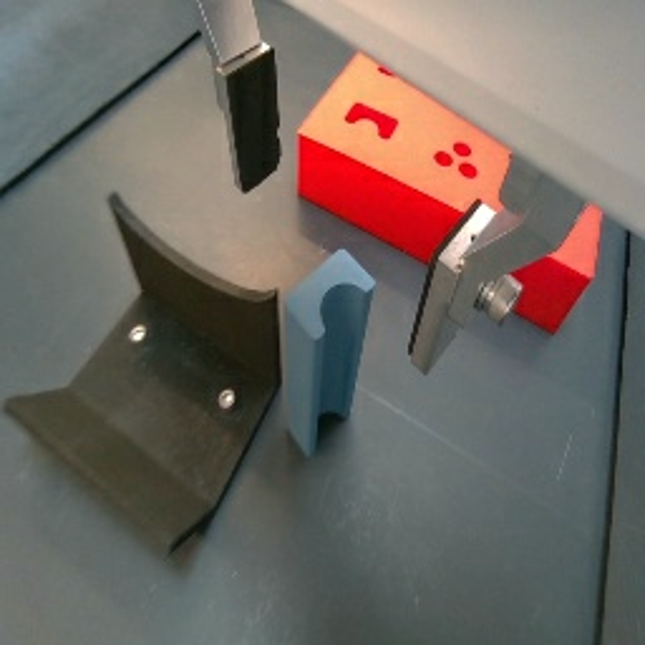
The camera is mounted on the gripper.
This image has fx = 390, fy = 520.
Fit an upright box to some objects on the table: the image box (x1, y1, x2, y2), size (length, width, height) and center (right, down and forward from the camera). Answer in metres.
1. blue plastic block: [285, 249, 375, 456], [0.040, 0.024, 0.100], [0.000, 0.021, 0.218] m

